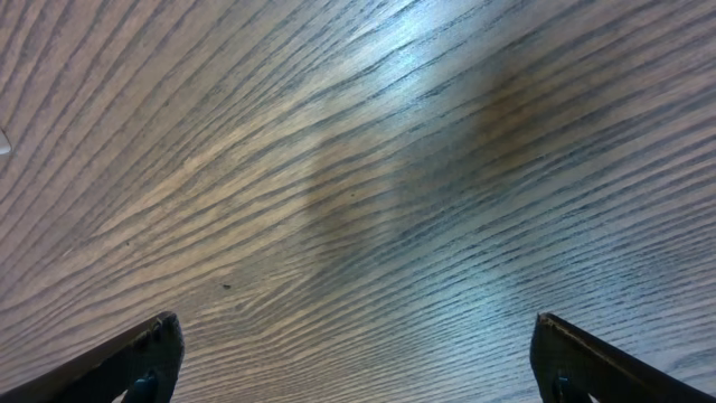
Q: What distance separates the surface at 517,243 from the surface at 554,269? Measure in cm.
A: 1.7 cm
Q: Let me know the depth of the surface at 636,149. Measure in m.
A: 0.117 m
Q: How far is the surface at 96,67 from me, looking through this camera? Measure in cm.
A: 16.0 cm
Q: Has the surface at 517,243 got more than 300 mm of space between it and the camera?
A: no
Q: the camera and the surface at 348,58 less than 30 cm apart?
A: yes
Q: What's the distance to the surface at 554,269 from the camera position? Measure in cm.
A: 13.8 cm
